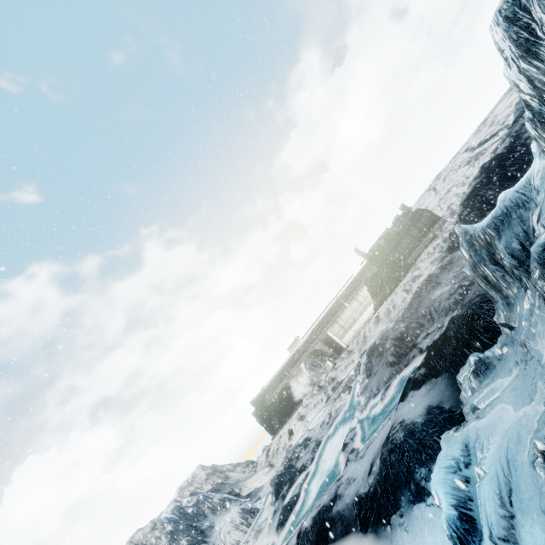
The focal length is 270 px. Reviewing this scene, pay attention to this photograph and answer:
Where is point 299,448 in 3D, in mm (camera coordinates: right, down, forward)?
(1969, 12906, 20000)

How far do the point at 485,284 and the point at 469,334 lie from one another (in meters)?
3.80

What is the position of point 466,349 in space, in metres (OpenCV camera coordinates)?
(6.13, 2.44, 8.62)

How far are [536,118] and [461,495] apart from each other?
6.43m

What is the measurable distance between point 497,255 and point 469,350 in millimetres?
4439

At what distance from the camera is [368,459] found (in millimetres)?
9891

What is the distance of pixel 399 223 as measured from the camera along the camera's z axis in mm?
33969

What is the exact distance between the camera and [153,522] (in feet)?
80.3

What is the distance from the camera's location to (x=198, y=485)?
90.7ft

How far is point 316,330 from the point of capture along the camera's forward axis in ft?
115

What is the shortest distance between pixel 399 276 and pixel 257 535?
2640 cm

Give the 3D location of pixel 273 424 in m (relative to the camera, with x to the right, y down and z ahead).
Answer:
(0.15, 18.43, 33.03)

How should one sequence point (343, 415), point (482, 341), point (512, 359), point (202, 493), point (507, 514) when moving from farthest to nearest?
point (202, 493) > point (343, 415) > point (482, 341) > point (512, 359) > point (507, 514)

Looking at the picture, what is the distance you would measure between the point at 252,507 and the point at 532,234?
77.4ft

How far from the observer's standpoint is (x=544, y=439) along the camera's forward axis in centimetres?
378

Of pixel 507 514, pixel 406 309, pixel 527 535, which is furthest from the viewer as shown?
pixel 406 309

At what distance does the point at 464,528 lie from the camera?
183 inches

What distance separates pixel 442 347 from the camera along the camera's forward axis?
9.63 metres

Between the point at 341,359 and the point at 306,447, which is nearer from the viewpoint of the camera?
the point at 306,447

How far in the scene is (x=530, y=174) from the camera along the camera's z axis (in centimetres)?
472

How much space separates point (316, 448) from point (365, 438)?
5959mm

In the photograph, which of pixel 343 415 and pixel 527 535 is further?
pixel 343 415

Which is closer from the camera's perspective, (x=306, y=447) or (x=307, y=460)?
(x=307, y=460)
